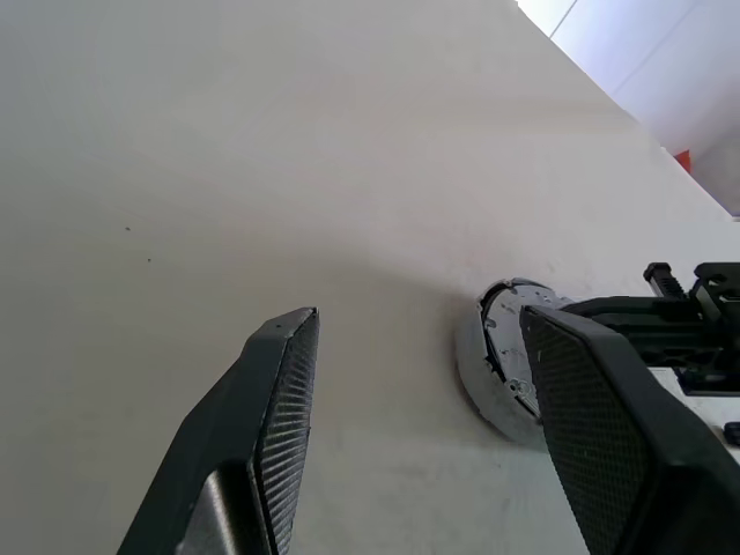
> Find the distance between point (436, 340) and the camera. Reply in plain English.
Looks like 21.0 cm.
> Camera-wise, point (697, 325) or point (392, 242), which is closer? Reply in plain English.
It's point (697, 325).
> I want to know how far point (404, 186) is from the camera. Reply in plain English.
Somewhere near 26.8 cm.
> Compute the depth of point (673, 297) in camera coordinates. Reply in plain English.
It's roughly 19.7 cm from the lens.
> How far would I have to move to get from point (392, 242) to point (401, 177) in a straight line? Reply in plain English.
Just about 5.6 cm.
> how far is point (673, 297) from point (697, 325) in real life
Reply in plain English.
They're about 1.6 cm apart.
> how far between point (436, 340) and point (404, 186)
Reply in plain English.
10.2 cm or so.
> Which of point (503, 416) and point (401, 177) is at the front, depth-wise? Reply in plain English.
Closer: point (503, 416)
